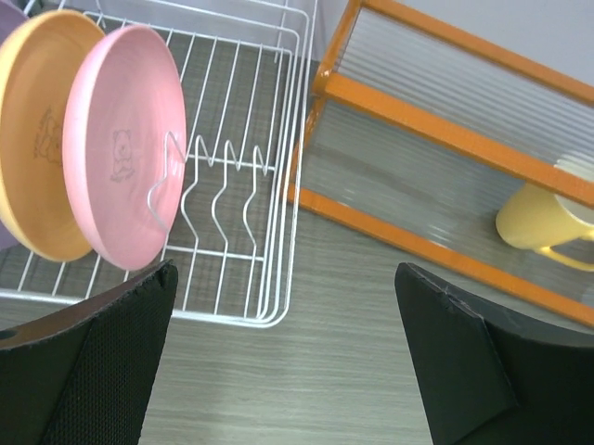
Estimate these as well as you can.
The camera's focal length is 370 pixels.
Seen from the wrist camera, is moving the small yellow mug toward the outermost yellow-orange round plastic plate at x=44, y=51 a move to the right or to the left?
Left
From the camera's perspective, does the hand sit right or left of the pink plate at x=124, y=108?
Right
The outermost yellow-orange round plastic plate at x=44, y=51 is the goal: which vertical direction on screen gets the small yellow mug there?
Up
